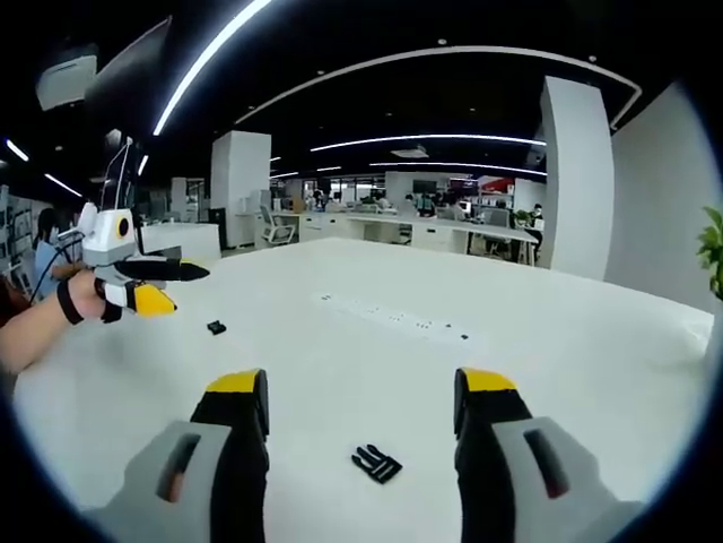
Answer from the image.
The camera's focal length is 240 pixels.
What is the depth value of point column 301, row 181?
=> ~5.13 meters
What's the z-distance of point column 472, row 261 from the camera?
=> ~0.70 meters
I want to know how far point column 469, row 131 is from the camera.
=> ~3.73 meters
How distant is point column 301, row 181 from point column 472, row 261?
=> ~5.17 meters
